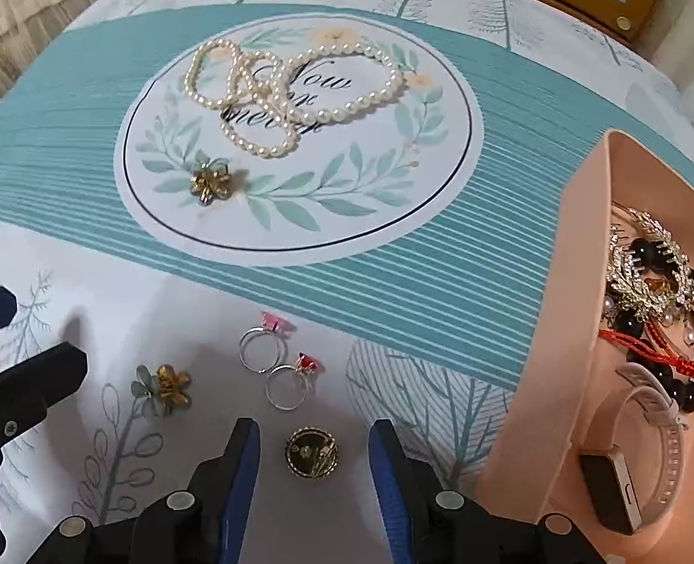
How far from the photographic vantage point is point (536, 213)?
0.164 m

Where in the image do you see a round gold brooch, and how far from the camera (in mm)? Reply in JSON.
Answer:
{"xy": [309, 453], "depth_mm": 124}

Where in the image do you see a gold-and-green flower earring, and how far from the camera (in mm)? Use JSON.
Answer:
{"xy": [163, 388], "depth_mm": 130}

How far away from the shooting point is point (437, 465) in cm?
12.4

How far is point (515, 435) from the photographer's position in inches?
4.50

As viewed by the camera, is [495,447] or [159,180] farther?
[159,180]

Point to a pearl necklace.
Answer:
(290, 91)

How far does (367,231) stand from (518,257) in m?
0.069

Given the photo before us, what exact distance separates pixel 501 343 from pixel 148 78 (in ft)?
0.873

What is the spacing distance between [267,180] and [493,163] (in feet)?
0.369

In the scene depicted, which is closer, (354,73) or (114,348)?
(114,348)

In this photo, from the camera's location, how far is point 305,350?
0.139 m

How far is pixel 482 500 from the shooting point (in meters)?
0.109

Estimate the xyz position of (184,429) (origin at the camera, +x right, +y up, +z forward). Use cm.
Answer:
(-6.4, -5.7, 12.7)

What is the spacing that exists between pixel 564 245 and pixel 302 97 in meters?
0.152

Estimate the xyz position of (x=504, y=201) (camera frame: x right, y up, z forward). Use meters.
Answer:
(0.076, 0.041, 0.165)

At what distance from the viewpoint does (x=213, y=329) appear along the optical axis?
0.142 meters

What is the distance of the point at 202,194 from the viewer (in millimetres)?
162

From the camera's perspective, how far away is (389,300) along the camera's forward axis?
0.147 metres

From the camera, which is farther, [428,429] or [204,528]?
[428,429]

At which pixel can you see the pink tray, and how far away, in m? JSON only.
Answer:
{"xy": [574, 361], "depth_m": 0.098}
